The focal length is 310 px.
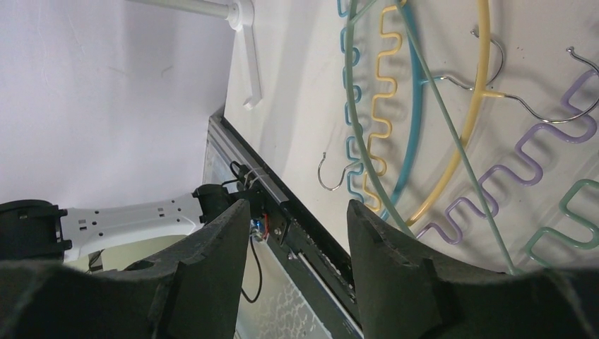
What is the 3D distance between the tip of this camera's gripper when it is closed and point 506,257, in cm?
22.9

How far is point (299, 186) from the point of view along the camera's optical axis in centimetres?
53.9

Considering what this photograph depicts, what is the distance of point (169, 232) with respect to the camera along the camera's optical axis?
49.9 centimetres

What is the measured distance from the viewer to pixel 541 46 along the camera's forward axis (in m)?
0.244

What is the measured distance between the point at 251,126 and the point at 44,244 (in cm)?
39.2

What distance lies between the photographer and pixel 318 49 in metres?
0.453

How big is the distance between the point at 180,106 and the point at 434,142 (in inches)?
24.88

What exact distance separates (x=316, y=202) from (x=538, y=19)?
357 mm

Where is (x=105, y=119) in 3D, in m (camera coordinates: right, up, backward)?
(-0.440, 0.112, -0.675)

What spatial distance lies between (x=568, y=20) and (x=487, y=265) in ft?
0.727

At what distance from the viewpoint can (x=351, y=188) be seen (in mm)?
436

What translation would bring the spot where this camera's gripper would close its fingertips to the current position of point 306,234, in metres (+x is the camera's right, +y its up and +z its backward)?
(0.010, -0.098, -0.386)

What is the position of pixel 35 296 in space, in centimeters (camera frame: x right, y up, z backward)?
(-2.9, -1.4, -3.2)

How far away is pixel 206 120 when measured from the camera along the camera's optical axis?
2.700 ft

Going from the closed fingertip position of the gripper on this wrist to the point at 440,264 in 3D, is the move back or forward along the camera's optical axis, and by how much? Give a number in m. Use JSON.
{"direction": "back", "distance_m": 0.076}

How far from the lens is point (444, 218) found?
1.083 ft

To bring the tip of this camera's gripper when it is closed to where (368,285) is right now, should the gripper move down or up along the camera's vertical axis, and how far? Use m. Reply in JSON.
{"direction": "down", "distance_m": 0.023}

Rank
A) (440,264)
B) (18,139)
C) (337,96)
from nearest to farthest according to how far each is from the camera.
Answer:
1. (440,264)
2. (337,96)
3. (18,139)

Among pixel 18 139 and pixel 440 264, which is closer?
pixel 440 264

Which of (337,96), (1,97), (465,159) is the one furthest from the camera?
(1,97)

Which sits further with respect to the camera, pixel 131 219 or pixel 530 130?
pixel 131 219

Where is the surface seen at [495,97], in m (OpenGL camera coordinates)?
(0.174, 0.065, -0.272)

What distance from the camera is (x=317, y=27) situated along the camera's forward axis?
1.467 feet

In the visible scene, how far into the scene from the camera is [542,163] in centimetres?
25.4

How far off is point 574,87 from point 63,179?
2.939 ft

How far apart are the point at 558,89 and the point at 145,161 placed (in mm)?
823

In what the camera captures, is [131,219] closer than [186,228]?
Yes
